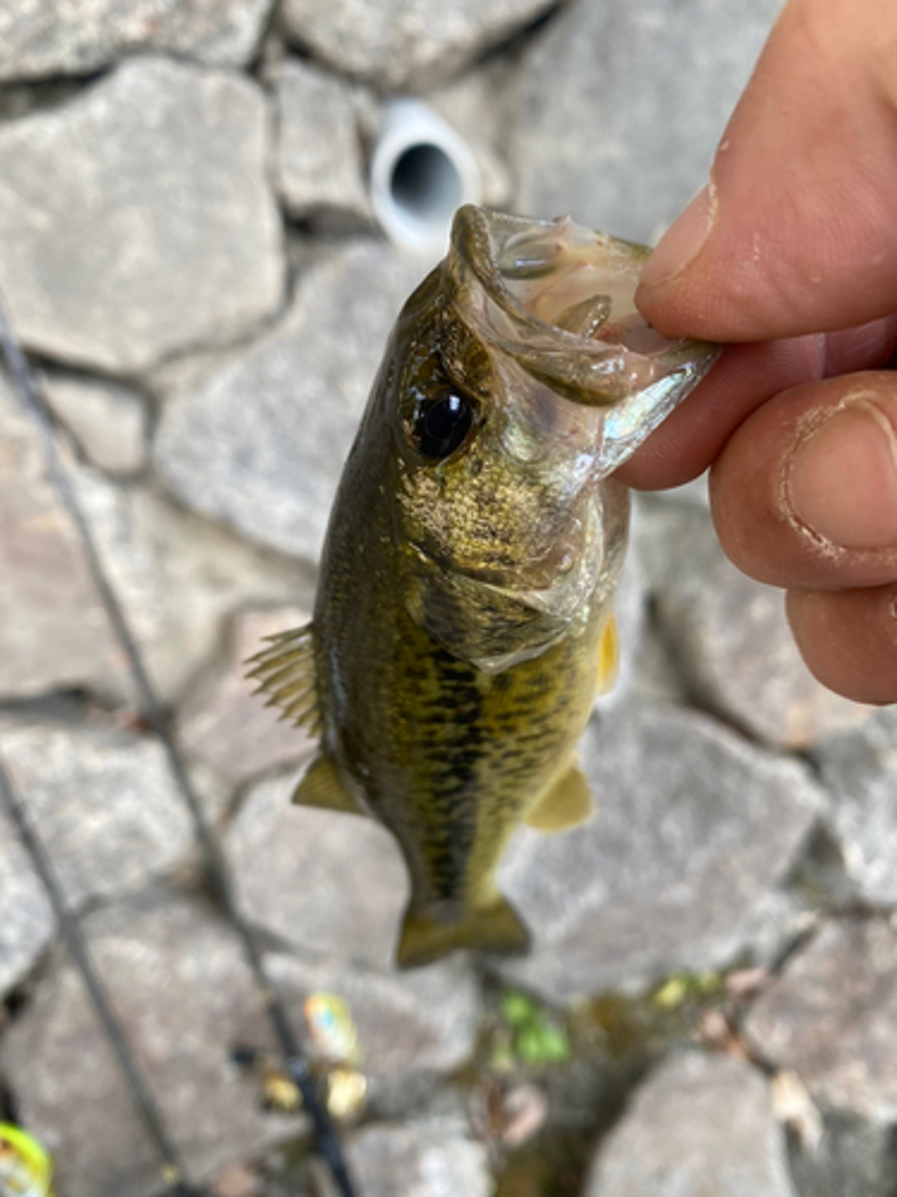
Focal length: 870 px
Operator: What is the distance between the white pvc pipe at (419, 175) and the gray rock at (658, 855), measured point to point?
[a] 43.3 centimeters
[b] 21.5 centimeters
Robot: a
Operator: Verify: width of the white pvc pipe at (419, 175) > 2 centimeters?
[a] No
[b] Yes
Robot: b
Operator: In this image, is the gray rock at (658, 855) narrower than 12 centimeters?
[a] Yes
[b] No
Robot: b
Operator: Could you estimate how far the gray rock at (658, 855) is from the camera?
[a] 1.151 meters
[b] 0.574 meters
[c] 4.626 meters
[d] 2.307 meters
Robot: b
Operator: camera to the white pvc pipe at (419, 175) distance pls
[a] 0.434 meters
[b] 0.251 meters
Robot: a
